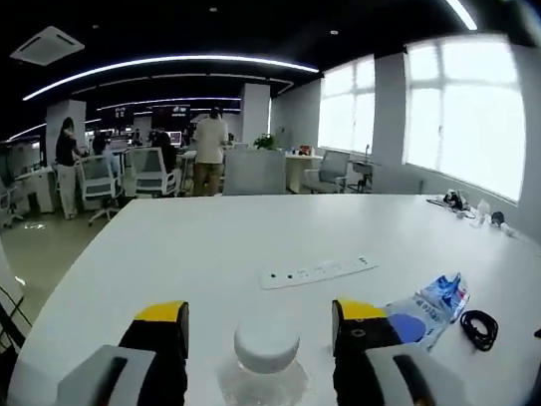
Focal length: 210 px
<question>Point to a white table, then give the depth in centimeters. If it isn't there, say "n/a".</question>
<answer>(x=204, y=242), 51.0 cm</answer>
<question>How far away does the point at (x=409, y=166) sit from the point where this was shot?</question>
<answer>About 234.1 cm.</answer>
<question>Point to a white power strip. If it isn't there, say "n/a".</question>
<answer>(x=319, y=271)</answer>
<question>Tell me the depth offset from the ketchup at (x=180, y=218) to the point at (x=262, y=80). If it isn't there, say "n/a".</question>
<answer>n/a</answer>
